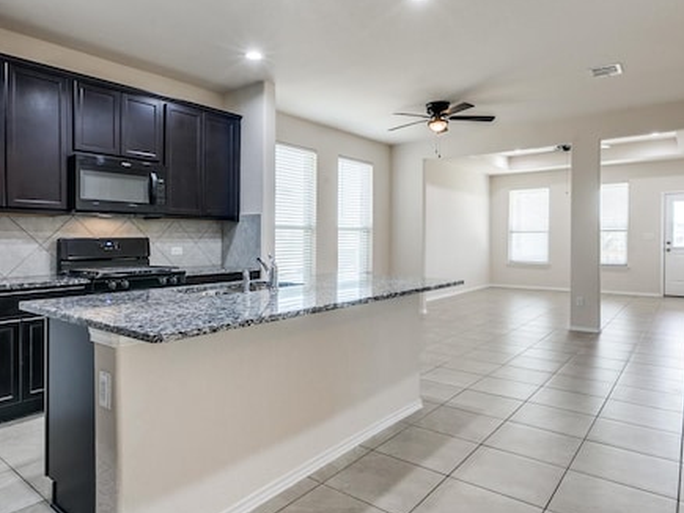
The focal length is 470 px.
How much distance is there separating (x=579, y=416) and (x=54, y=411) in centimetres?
315

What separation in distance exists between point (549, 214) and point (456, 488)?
9006 mm

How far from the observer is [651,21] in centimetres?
337

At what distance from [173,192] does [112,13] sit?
1.61 metres

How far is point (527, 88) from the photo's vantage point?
4924mm

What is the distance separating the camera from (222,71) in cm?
441

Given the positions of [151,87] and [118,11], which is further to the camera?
[151,87]

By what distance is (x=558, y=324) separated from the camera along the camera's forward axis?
6.53 m

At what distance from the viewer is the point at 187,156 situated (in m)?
4.44

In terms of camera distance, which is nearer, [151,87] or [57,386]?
[57,386]

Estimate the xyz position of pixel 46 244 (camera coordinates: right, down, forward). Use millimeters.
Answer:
(-2386, -100, 3728)

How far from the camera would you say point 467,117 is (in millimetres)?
5200

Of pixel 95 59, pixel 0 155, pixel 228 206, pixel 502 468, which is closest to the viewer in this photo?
pixel 502 468

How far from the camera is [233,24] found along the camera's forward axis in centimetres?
340

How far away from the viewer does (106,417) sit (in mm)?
1712

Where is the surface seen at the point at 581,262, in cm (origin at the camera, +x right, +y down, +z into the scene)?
(299, 5, 607)

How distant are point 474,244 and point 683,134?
165 inches

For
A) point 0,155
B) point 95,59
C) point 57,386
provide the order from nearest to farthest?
point 57,386, point 0,155, point 95,59

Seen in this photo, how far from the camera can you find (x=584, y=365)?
4.56m

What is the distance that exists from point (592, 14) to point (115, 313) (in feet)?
11.7

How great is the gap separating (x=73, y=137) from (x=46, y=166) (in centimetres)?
31

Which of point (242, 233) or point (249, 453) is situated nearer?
point (249, 453)

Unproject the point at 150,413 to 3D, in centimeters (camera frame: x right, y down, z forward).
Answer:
(-71, 57, 177)
